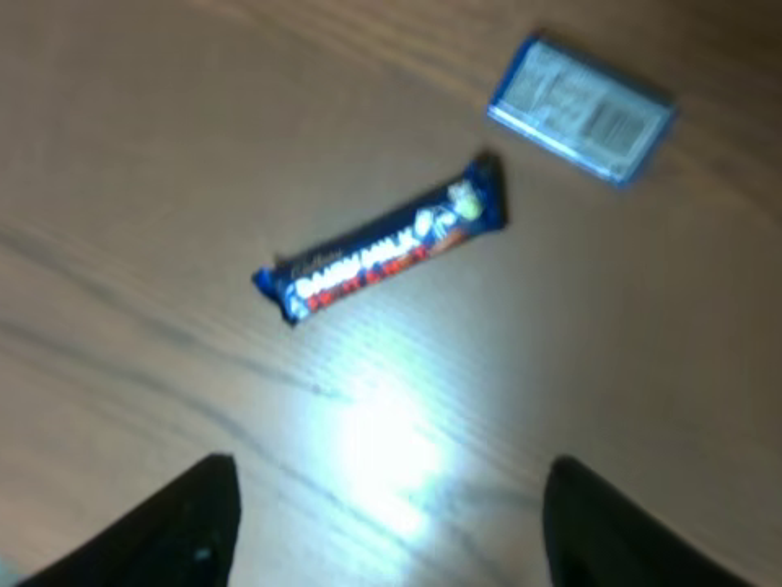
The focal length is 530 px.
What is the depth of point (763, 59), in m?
0.240
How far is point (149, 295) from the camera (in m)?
0.342
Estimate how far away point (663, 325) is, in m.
0.272
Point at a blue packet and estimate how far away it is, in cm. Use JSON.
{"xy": [584, 111], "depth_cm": 24.1}
